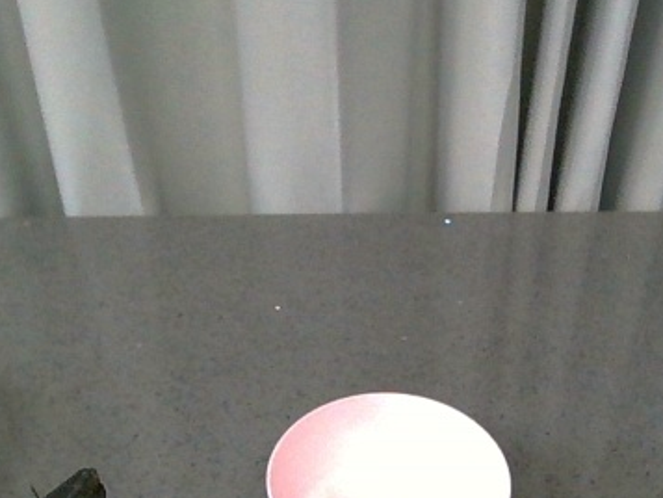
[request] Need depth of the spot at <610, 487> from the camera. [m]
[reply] Roughly 0.400 m.
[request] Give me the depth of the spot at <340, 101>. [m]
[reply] 0.667 m from the camera.
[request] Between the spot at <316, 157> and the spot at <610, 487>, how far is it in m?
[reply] Estimated: 0.408 m.
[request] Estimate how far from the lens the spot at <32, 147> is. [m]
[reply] The depth is 0.739 m.
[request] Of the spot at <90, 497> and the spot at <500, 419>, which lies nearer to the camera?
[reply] The spot at <90, 497> is the nearer one.
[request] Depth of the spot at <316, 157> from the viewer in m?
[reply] 0.700 m, roughly.
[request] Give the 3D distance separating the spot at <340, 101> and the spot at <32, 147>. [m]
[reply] Just about 0.310 m.
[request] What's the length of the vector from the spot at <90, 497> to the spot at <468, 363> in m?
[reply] approx 0.438 m
